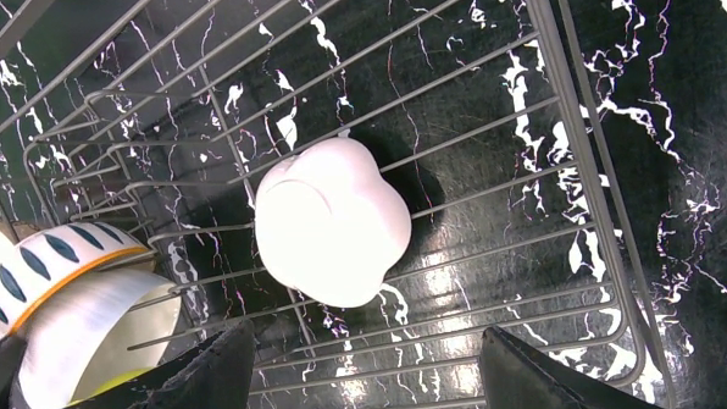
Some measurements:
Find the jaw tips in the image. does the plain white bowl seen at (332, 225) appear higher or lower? higher
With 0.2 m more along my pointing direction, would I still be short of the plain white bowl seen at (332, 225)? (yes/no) no
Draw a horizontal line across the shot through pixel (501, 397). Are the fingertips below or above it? above
